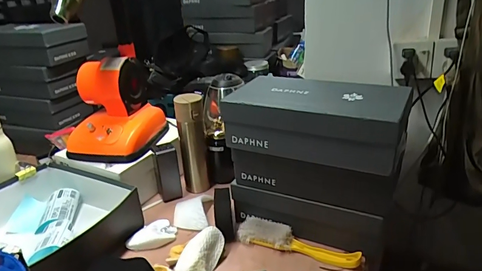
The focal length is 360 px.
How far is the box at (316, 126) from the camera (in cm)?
64.2
